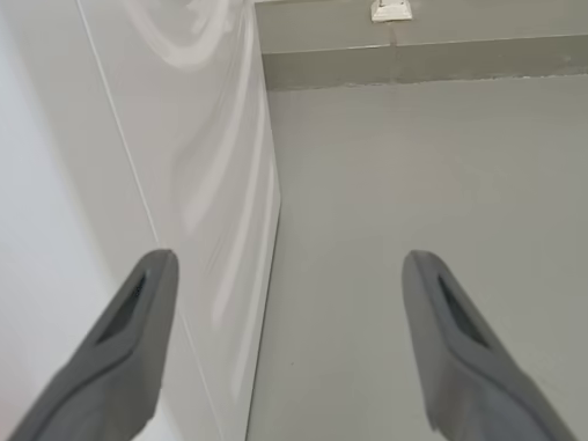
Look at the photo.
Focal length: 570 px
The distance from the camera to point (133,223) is 10.9in.
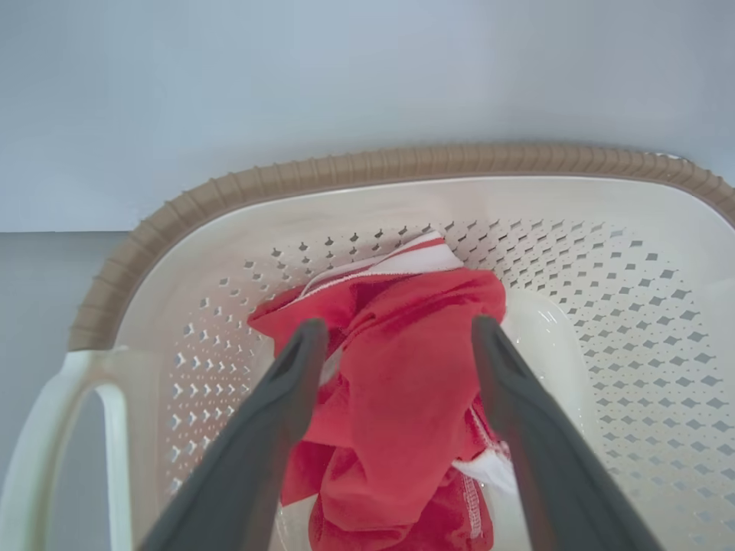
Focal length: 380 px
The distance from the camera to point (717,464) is 6.6in.
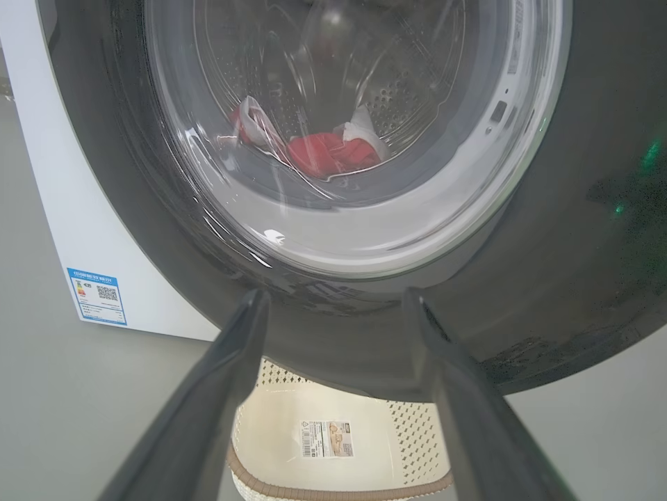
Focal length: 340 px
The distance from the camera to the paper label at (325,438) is 20.5in.
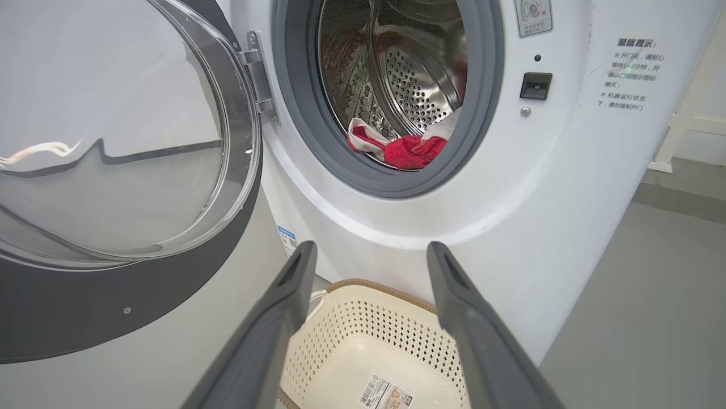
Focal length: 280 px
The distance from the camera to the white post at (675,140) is 30.8in.
